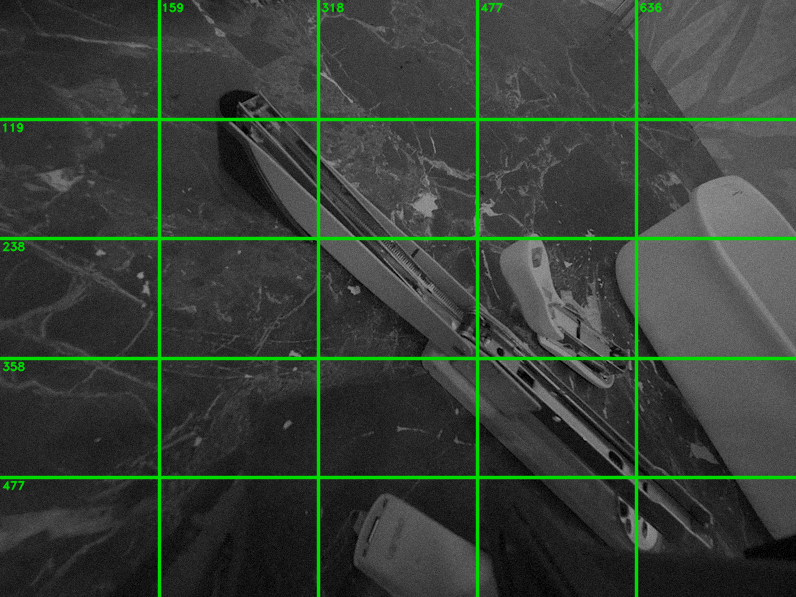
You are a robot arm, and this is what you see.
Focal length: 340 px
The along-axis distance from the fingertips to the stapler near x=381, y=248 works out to 8 cm.
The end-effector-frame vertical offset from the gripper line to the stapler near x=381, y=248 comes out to 4 cm up.
